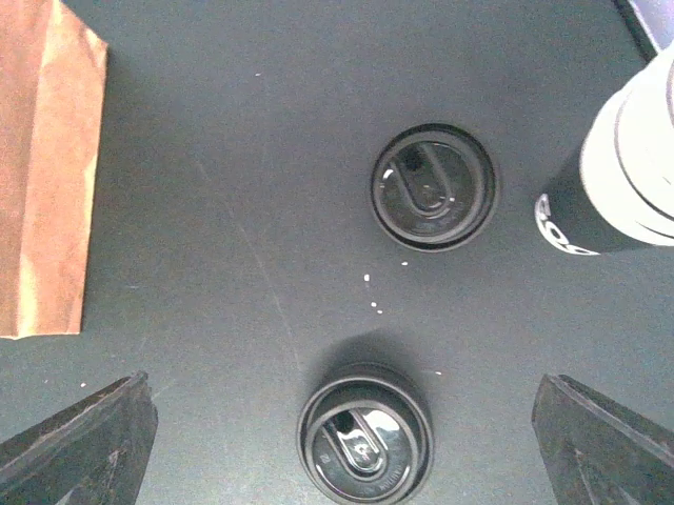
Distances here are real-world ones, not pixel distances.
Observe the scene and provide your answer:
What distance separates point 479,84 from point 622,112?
16.4 centimetres

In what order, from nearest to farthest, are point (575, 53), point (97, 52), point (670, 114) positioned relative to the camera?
point (670, 114) < point (575, 53) < point (97, 52)

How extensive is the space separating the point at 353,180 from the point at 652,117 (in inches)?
7.83

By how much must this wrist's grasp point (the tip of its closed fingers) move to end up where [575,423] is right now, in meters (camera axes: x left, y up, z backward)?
(-0.043, 0.001, 0.018)

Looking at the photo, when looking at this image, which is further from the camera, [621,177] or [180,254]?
[180,254]

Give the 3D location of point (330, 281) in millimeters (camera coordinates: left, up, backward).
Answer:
(2, -21, -315)

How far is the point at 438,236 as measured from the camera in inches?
10.44

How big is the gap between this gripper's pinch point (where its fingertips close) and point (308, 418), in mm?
194

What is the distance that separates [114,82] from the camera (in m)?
0.365

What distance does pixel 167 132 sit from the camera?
351 millimetres

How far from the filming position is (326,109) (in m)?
0.339

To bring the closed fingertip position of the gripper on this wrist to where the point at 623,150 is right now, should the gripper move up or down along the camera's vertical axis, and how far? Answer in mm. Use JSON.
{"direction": "up", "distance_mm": 78}

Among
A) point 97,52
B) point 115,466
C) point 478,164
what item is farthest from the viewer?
point 97,52

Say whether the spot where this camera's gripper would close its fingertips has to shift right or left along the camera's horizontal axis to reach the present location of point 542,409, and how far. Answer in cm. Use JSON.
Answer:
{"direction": "right", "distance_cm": 4.4}

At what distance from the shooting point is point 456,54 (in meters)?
0.336

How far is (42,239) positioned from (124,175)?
8.4cm

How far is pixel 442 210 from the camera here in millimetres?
263

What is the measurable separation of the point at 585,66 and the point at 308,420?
0.341 metres

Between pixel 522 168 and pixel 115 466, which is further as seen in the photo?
pixel 522 168

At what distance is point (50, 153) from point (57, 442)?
312mm

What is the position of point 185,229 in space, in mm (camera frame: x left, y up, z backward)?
(119, 20, -334)

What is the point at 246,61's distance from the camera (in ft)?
1.164

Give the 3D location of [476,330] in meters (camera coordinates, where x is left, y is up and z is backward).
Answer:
(-0.104, -0.056, -0.299)

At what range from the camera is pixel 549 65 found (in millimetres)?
326

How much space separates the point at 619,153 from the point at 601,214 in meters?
0.041

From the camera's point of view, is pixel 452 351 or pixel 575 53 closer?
pixel 452 351

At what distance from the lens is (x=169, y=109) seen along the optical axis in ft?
1.163
